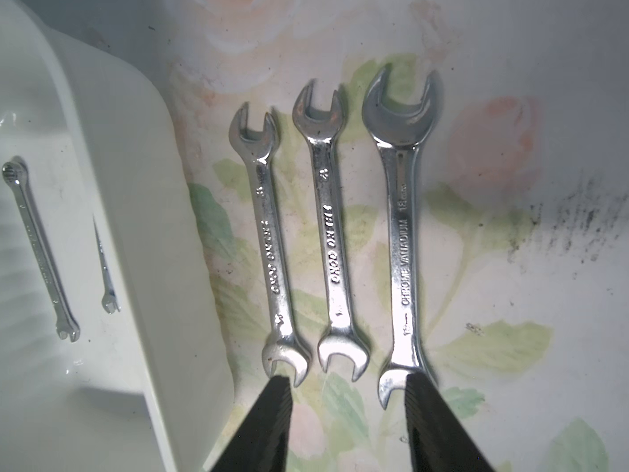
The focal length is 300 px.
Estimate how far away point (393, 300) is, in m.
0.16
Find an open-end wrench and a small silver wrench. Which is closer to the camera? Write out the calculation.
Open-end wrench: pixel (399, 130), depth ≈ 14.8 cm
Small silver wrench: pixel (14, 171), depth ≈ 20.1 cm
Compare the depths: 14.8 < 20.1
Answer: open-end wrench
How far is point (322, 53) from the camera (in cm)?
15.0
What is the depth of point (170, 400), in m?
0.14
